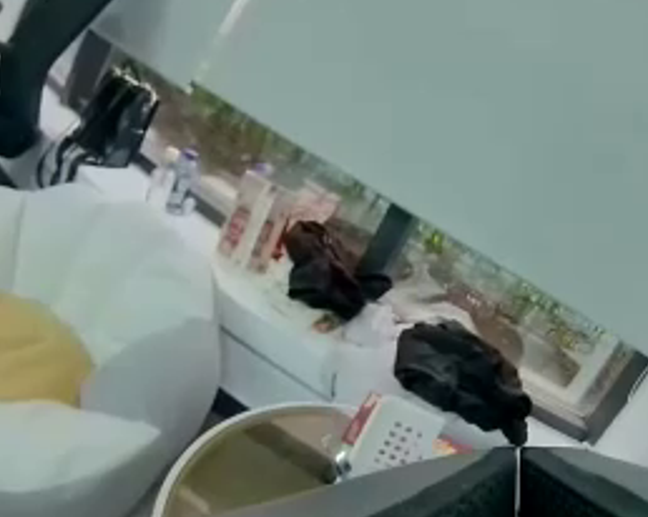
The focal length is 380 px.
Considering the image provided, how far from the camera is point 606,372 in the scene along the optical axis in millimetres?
1011

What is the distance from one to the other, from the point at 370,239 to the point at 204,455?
0.783 meters

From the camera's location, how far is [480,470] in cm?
8.7

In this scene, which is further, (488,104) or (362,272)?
(362,272)

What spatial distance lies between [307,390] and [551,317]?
0.796m

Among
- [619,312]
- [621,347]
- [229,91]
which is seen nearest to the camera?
[619,312]

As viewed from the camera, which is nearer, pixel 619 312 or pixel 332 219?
pixel 619 312

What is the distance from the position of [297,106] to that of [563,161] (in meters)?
0.831

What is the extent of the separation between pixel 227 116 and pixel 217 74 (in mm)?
330

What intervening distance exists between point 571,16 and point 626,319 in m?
0.941

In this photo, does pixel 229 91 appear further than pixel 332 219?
No

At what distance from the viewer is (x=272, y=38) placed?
1236 millimetres

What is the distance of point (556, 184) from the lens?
2.926 ft

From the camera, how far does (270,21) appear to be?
4.056 ft

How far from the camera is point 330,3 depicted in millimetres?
1135

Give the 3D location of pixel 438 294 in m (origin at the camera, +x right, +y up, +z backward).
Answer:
(0.395, -0.133, -1.323)

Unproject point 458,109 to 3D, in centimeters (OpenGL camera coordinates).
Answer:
(34.9, 43.1, -99.2)

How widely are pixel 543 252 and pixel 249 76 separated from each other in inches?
43.33

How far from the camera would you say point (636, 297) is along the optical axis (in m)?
0.819

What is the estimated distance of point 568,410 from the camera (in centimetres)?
108.8

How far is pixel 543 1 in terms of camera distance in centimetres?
83.8

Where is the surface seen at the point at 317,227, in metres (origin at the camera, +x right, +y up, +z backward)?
(-0.021, 0.099, -1.270)

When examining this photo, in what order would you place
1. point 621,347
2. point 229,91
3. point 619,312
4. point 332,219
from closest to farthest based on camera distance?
1. point 619,312
2. point 621,347
3. point 229,91
4. point 332,219
